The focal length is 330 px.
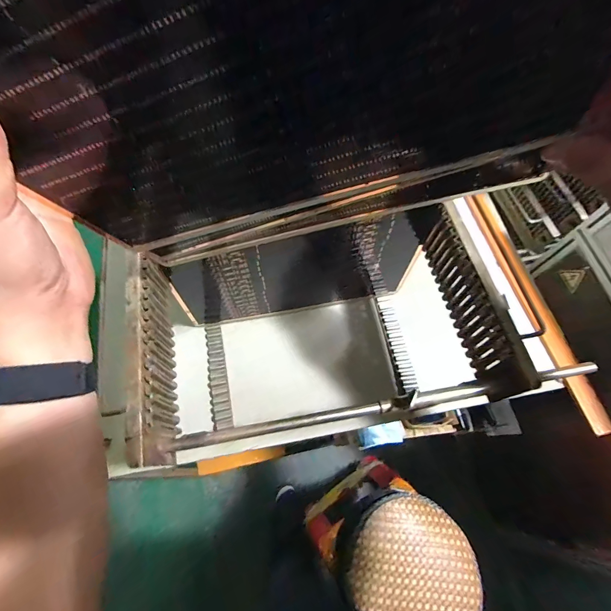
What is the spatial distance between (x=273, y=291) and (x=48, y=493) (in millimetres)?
437

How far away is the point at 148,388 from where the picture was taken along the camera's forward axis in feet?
1.101

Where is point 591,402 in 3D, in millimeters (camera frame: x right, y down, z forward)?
(457, 156, 527)

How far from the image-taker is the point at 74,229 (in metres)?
0.259

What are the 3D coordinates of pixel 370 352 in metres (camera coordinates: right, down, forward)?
(0.115, 0.085, 0.586)

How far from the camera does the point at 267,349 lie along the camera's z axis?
2.066ft

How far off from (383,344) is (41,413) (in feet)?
1.611

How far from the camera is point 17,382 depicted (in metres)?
0.201

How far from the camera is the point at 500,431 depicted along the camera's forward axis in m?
0.728

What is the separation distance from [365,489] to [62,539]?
1.000 m

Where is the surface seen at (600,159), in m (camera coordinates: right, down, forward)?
(0.195, -0.096, 0.223)

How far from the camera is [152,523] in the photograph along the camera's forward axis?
1075mm

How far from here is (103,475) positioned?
24.0cm

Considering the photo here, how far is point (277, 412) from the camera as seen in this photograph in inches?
24.63

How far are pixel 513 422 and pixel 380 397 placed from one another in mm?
375

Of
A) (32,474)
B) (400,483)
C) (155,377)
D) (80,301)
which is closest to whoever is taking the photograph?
(32,474)

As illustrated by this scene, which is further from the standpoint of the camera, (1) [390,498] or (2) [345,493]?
(2) [345,493]

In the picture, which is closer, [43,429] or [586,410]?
[43,429]

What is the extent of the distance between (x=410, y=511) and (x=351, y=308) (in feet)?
1.592

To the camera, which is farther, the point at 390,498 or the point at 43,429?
the point at 390,498

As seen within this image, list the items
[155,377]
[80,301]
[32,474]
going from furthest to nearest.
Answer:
[155,377] → [80,301] → [32,474]

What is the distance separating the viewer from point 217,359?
561 mm

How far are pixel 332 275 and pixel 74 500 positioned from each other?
46.2 centimetres
